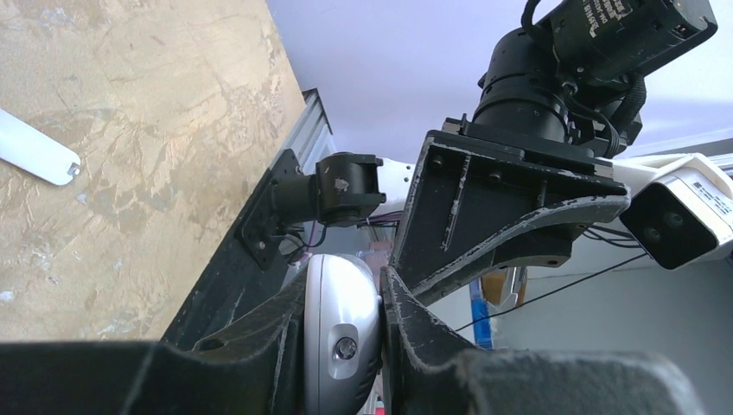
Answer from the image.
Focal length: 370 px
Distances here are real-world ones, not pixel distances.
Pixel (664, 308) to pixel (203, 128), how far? 126 inches.
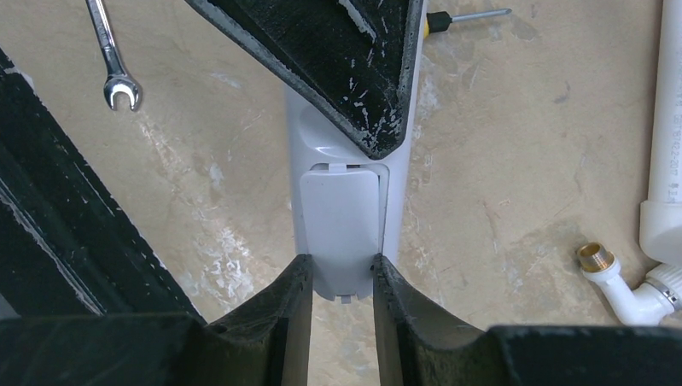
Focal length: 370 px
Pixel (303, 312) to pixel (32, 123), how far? 11 inches.
